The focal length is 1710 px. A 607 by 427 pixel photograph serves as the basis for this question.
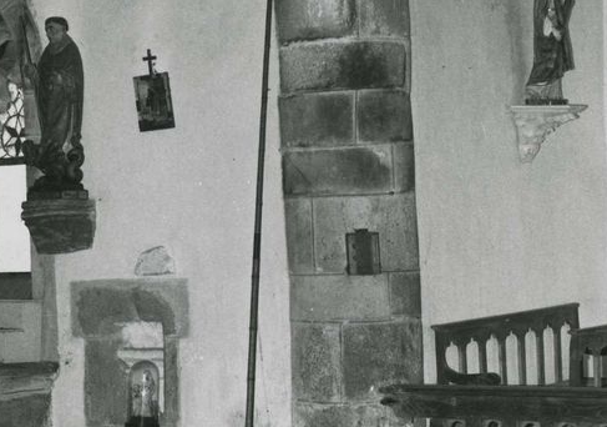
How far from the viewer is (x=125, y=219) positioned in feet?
29.2

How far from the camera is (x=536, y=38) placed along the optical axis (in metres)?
9.30

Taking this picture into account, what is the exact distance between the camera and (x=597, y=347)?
841cm

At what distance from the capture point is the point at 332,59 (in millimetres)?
8219

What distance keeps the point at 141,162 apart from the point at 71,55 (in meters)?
0.69

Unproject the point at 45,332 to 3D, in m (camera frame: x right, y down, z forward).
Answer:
(-1.39, 0.64, 9.18)

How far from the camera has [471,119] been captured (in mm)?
8979

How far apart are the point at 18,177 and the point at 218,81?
5.97 ft

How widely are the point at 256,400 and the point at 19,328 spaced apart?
1505mm

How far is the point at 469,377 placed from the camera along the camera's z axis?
331 inches

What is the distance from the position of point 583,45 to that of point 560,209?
3.31 ft

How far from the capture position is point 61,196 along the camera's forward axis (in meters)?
8.91

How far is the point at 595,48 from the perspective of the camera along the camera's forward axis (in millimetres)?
10114

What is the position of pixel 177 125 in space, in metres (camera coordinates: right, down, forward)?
(-0.65, -0.45, 8.74)

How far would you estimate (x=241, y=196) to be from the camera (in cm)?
854

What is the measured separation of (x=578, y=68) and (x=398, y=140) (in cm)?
211

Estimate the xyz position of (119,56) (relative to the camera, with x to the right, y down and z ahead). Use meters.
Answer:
(-0.97, -0.82, 8.92)

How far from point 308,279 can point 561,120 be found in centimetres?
200
